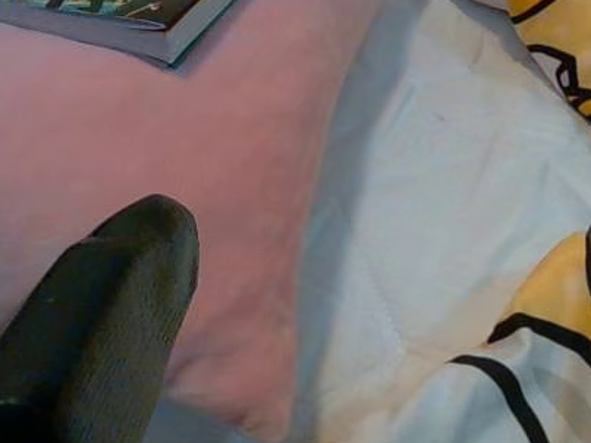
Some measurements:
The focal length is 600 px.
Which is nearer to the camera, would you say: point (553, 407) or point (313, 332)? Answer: point (553, 407)
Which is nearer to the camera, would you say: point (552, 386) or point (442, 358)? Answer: point (552, 386)
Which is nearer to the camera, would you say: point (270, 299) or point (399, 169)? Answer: point (270, 299)
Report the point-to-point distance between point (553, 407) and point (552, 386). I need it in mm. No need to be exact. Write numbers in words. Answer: six millimetres
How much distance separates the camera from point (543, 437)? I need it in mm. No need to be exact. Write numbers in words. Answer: one hundred eighty-two millimetres
